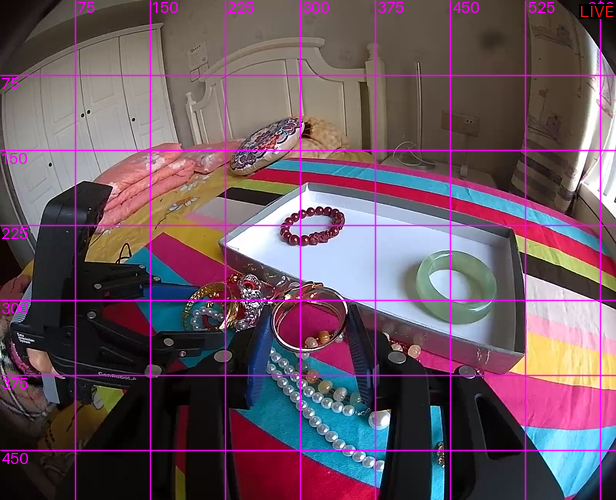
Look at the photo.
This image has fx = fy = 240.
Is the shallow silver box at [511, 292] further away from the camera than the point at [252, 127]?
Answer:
no
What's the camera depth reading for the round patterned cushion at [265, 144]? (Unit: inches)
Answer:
33.8 in
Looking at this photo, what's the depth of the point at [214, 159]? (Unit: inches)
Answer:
48.0 in
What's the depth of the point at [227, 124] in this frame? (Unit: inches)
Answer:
56.6 in
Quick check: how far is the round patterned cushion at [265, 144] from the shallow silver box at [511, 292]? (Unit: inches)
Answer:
36.2 in
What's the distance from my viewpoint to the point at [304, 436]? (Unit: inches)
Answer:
4.6 in
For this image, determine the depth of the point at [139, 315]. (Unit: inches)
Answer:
8.3 in
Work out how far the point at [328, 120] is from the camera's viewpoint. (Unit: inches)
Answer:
42.6 in
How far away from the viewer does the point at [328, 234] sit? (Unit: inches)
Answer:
10.5 in
